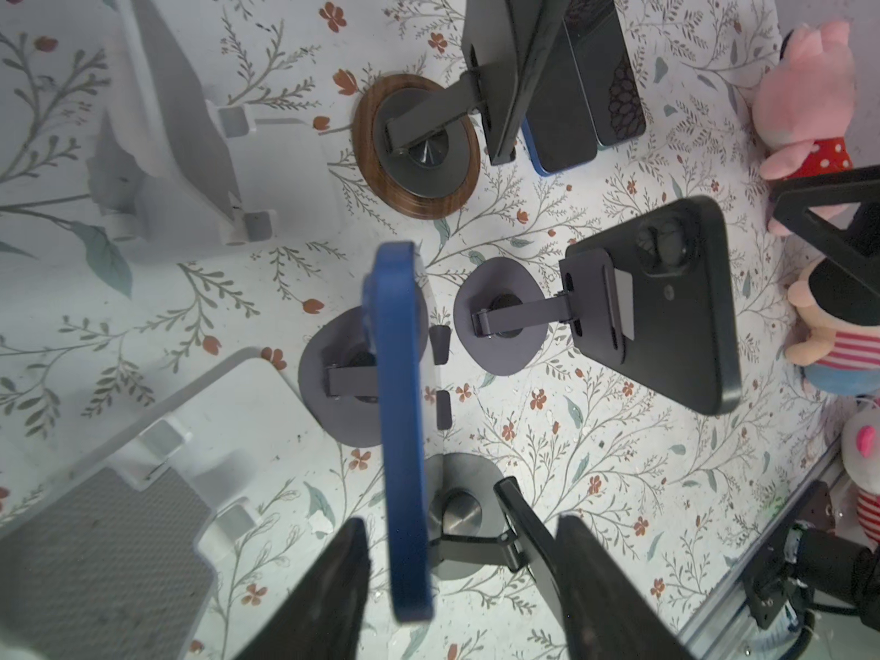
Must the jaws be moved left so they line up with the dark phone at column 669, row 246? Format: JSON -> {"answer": false}
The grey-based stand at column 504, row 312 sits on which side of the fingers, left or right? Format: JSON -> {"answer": "right"}
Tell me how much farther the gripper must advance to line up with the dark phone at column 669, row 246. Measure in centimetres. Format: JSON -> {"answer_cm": 6.3}
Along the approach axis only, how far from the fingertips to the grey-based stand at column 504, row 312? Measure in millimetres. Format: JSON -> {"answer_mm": 176}
